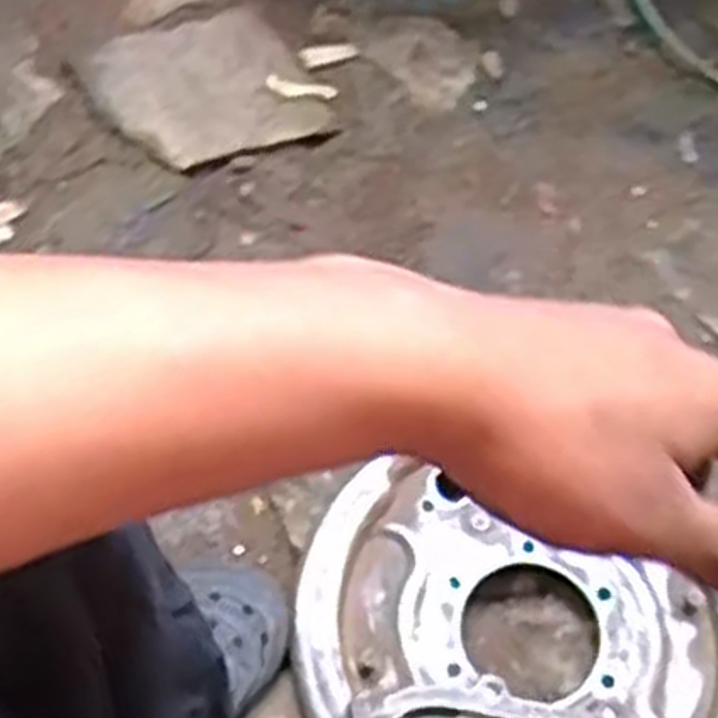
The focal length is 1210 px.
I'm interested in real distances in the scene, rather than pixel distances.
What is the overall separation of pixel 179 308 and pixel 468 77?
791 millimetres

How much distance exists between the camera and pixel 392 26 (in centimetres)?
103.4

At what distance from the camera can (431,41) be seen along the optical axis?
1030 millimetres

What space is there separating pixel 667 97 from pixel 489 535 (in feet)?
1.452

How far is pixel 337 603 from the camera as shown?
0.781 meters

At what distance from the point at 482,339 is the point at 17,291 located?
0.380 feet

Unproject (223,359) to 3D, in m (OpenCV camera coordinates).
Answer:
(-0.031, 0.000, 0.273)

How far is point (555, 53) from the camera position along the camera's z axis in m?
1.058

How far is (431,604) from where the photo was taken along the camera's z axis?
0.791 m

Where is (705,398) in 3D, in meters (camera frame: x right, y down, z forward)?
(0.094, 0.011, 0.339)

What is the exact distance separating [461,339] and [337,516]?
50.8cm

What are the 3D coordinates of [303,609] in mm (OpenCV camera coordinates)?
(-36, 161, 773)

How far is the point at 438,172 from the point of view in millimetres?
993

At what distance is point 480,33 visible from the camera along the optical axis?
1.049 meters

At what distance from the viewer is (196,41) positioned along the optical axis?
3.286ft

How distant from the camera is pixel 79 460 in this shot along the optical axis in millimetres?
252

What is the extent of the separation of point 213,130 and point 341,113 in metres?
0.108
